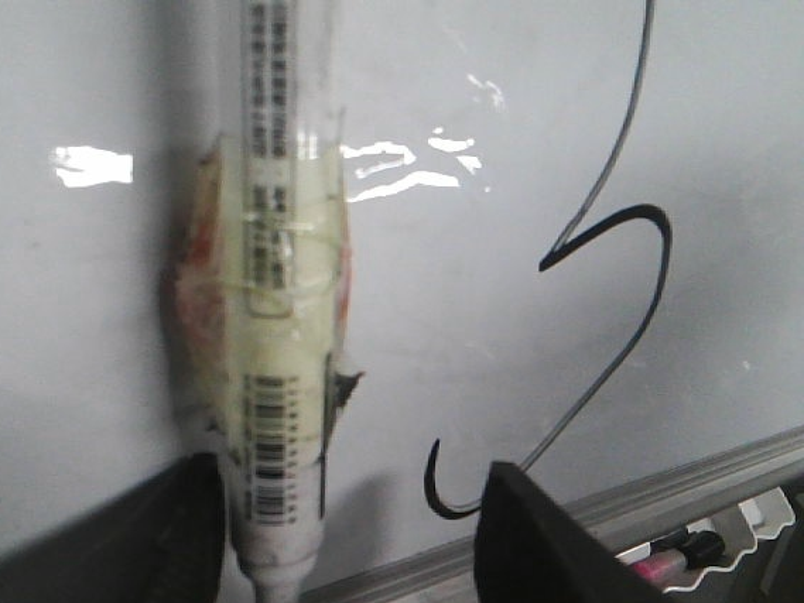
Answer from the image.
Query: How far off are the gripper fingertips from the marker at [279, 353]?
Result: I estimate 3.5 centimeters.
